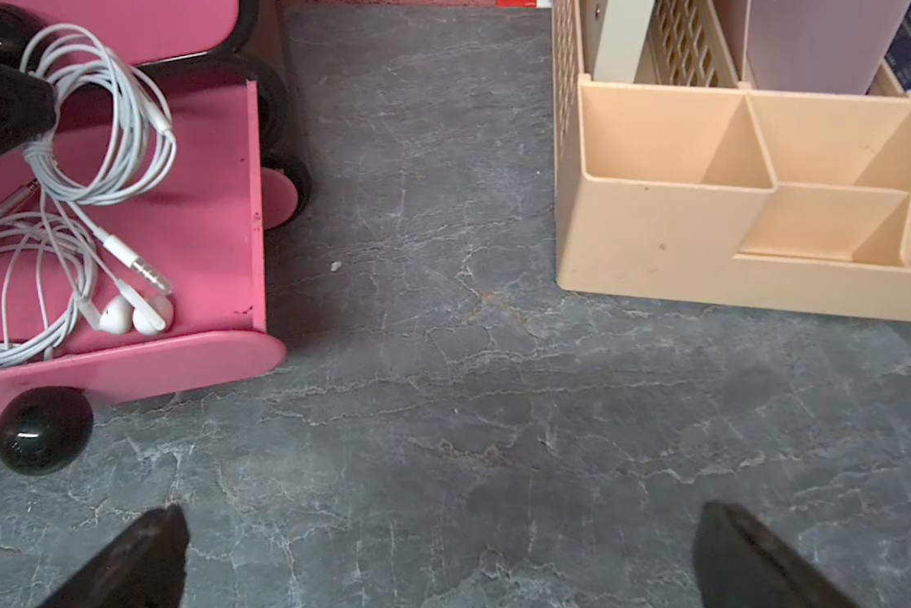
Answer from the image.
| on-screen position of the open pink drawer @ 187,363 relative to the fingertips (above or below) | above |
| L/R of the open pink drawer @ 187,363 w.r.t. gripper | left |
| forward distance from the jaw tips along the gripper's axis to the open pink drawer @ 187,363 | 0.110 m |
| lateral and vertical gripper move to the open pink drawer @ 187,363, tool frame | 0.099 m to the left, 0.056 m down |
